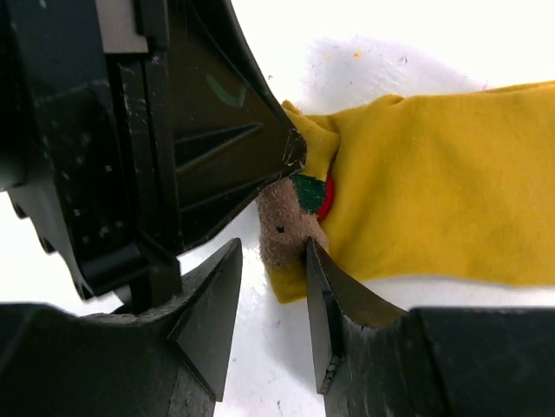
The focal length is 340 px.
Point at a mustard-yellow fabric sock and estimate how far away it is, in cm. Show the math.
Pixel: (444, 178)
Edges: (419, 95), (433, 274)
Apparent span = √((433 − 419)² + (274 − 95)²) = 180 px
Actual span ≈ 7.3 cm
Depth = focal length × actual span ÷ apparent span = 340 × 7.3 ÷ 180 = 13.8 cm
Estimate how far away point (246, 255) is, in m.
0.170
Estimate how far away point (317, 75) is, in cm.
16.5
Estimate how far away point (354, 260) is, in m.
0.147
